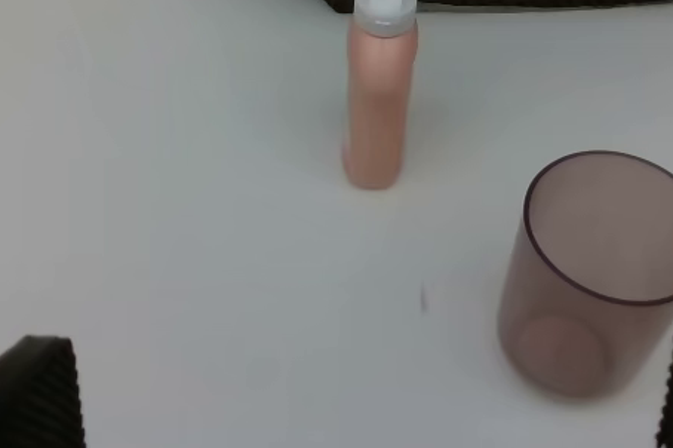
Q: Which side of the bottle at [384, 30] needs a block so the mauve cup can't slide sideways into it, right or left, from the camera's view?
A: right
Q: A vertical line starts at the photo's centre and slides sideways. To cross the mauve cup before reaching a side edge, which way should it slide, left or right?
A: right
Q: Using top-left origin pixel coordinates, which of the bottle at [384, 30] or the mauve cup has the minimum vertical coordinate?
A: the bottle
